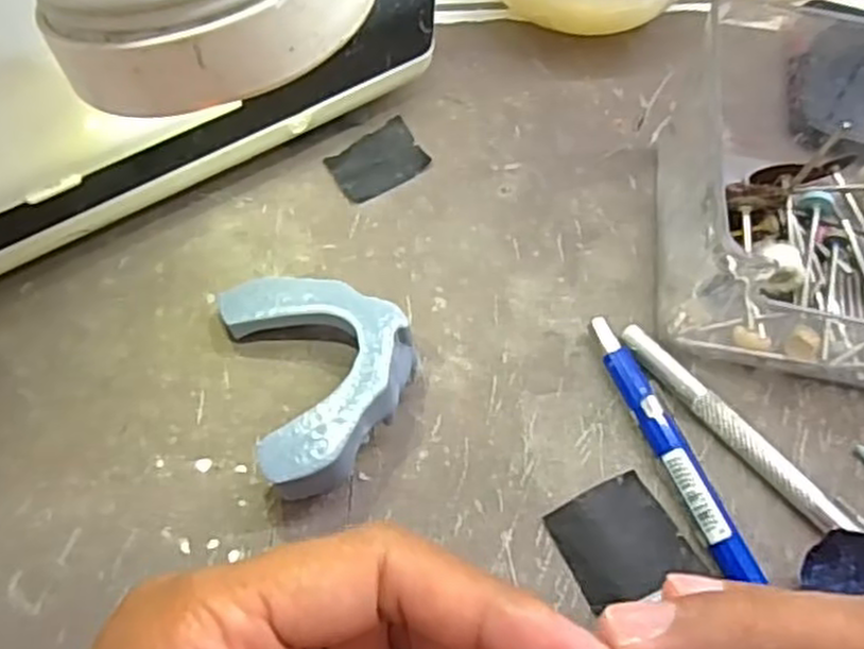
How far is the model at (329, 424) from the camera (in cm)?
21.8
